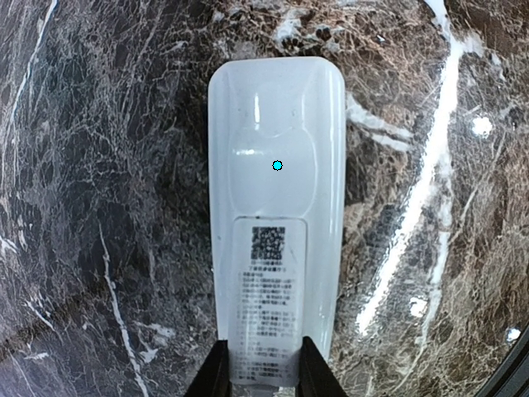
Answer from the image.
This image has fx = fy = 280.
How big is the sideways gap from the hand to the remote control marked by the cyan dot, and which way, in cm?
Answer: 0.4cm right
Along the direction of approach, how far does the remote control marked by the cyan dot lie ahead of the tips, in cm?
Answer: 2.4cm
